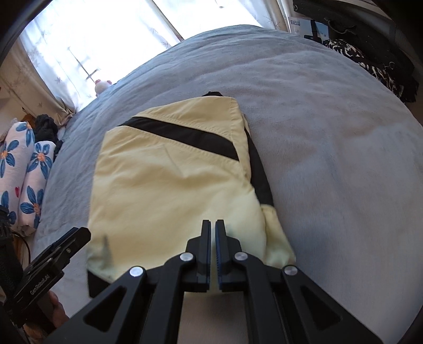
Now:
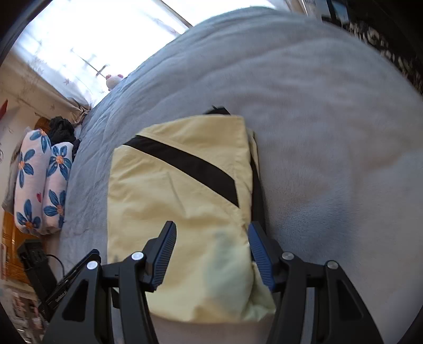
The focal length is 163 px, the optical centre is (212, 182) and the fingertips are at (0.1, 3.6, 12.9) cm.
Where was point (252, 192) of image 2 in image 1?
[248, 151]
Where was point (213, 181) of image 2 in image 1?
[210, 145]
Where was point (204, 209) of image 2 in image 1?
[202, 169]
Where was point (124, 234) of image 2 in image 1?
[111, 203]
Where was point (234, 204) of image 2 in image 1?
[234, 159]
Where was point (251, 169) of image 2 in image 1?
[245, 135]
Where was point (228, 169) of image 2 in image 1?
[225, 134]
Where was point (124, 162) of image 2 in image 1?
[117, 139]
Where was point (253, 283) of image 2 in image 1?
[265, 227]
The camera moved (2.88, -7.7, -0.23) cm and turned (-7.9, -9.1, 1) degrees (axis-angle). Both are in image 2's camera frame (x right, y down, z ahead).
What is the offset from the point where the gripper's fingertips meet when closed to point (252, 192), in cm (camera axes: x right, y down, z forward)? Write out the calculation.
In image 1: (248, 151)
Lens distortion: small
With the camera's turn undone = (248, 151) rotated by (7.9, 9.1, -1) degrees = (278, 124)
Shift in y = 124 - 192 = -68 px
Pixels from centre = 124 - 182 = -58 px
Depth = (focal length * move down - pixels from centre * move ahead) / shift = (163 * (-7.7) - (-58) * (-0.23)) / (-68) = (-1255.1 - 13.34) / (-68) = -1268.44 / (-68) = 18.7 cm
Right of the camera = (x - centre x) * depth / focal length = (252 - 212) * 18.7 / 163 = 4.6 cm
Down from the camera = (y - centre y) * depth / focal length = (192 - 182) * 18.7 / 163 = 1.1 cm
From the fingertips = (right, down, depth) - fingertips = (4.6, 1.1, 18.7) - (0.1, 3.6, 12.9) = (4.5, -2.5, 5.8) cm
If I closed now, would that point be between the fingertips? no
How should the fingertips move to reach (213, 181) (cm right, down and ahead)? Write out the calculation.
In image 1: (210, 145)
Lens distortion: small
With the camera's turn undone = (210, 145) rotated by (7.9, 9.1, -1) degrees = (236, 120)
Shift in y = 120 - 181 = -61 px
Pixels from centre = 120 - 182 = -62 px
Depth = (focal length * move down - pixels from centre * move ahead) / shift = (163 * (-7.7) - (-62) * (-0.23)) / (-61) = (-1255.1 - 14.26) / (-61) = -1269.36 / (-61) = 20.8 cm
Right of the camera = (x - centre x) * depth / focal length = (213 - 212) * 20.8 / 163 = 0.1 cm
Down from the camera = (y - centre y) * depth / focal length = (181 - 182) * 20.8 / 163 = -0.1 cm
From the fingertips = (right, down, depth) - fingertips = (0.1, -0.1, 20.8) - (0.1, 3.6, 12.9) = (0.0, -3.7, 7.9) cm
If I closed now, would that point be between the fingertips? no
